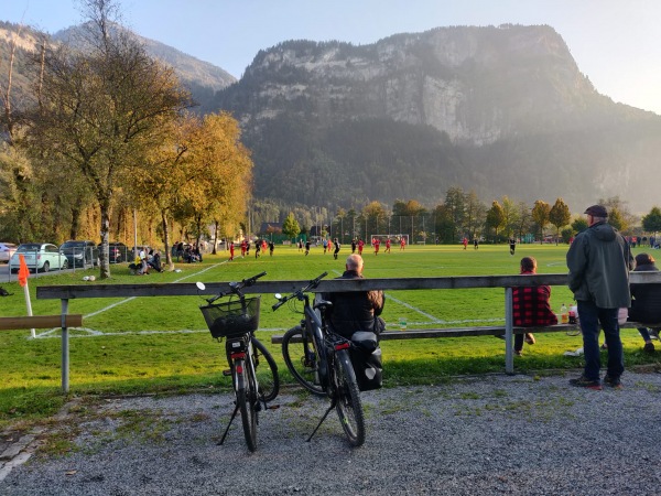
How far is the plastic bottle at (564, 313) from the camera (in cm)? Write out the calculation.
Opposite edges: (563, 303), (564, 323)
Actual span ≈ 39.2 cm
Span in the image = √((564 - 563)² + (323 - 303)²) = 20 px
Focal length ≈ 500 px
Distance from the camera = focal length · actual span / span in the image = 500 · 39.2 / 20 = 980.0 cm
